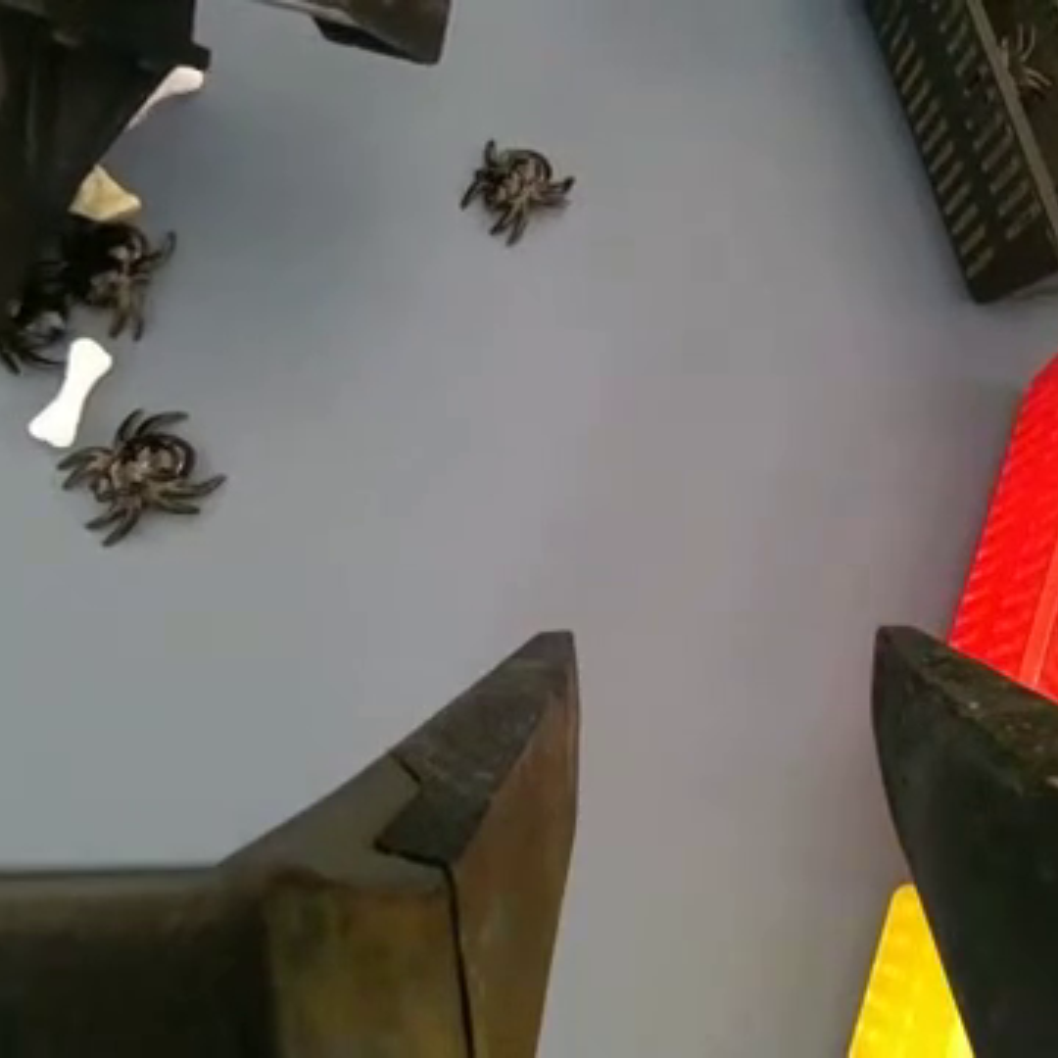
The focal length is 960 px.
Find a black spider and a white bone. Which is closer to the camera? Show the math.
Black spider: at (521, 189), depth ≈ 25.8 cm
White bone: at (89, 362), depth ≈ 21.9 cm
Depths: 21.9 < 25.8
Answer: white bone
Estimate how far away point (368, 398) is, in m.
0.236
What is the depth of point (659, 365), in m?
0.260
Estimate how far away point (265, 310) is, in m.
0.234
